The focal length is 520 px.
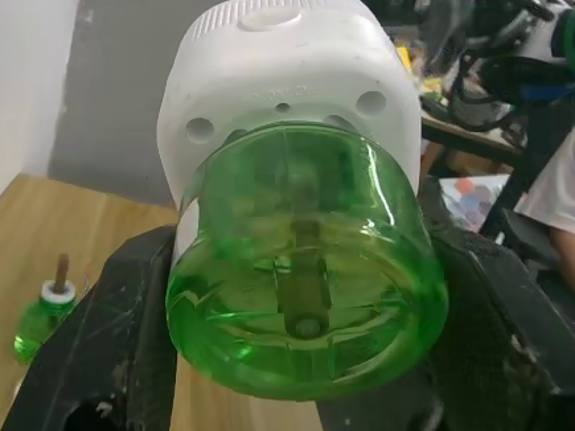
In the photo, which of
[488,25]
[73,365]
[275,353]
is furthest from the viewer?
[488,25]

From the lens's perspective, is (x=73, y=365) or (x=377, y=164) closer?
(x=73, y=365)

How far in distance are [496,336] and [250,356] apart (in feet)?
0.116

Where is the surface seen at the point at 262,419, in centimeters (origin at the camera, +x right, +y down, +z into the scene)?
(-1.9, 14.2, 36.7)

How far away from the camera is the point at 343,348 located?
0.082 metres

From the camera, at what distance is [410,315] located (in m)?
0.076

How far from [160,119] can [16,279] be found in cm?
36.9

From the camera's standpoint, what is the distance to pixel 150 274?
0.074 metres

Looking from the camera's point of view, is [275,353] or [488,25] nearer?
[275,353]

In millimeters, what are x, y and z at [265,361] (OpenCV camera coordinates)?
(-4, 23, 82)

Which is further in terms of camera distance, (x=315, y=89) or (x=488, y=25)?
(x=488, y=25)

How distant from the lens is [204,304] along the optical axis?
74mm

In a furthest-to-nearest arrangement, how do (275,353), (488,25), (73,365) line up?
(488,25)
(275,353)
(73,365)

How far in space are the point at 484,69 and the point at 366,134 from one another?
0.977 feet

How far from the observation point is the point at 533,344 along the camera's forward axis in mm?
64

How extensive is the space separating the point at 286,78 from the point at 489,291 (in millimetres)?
47

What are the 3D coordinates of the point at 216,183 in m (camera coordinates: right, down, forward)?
(-0.012, -0.005, 0.084)

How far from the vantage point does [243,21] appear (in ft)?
0.334

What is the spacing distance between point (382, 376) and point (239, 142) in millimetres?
45

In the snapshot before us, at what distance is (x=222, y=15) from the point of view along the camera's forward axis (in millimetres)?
109

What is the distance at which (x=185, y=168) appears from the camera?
9.9 centimetres

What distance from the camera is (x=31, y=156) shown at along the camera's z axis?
0.549m
